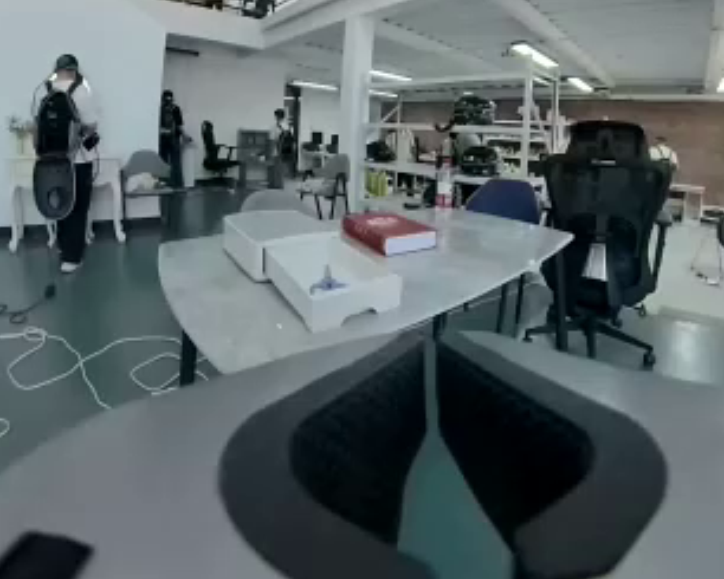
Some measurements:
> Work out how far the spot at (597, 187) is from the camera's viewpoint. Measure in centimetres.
119.2 cm
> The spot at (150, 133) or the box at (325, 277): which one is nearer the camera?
The box at (325, 277)
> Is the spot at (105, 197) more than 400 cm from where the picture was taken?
No
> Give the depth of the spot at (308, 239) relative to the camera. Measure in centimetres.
78.2 cm
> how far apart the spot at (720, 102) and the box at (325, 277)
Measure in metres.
6.845 m
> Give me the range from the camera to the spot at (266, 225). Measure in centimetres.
84.2 cm
